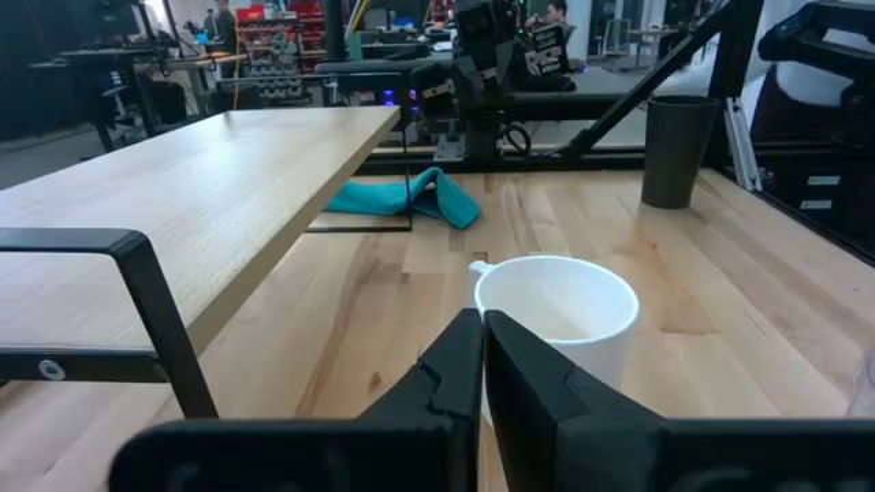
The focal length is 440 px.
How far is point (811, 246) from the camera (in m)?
0.47
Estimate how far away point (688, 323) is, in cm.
37.0
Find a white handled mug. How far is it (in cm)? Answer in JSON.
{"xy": [566, 298], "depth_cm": 27.6}
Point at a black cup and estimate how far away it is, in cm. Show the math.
Pixel: (681, 115)
Edge pixels: (645, 147), (703, 155)
Size in pixels = sqrt((703 - 645)^2 + (155 - 147)^2) = 59 px
Physical size: about 6.8 cm
Distance = focal length * physical size / size in pixels = 440 * 6.8 / 59 = 50.7 cm
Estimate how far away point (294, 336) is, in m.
0.36
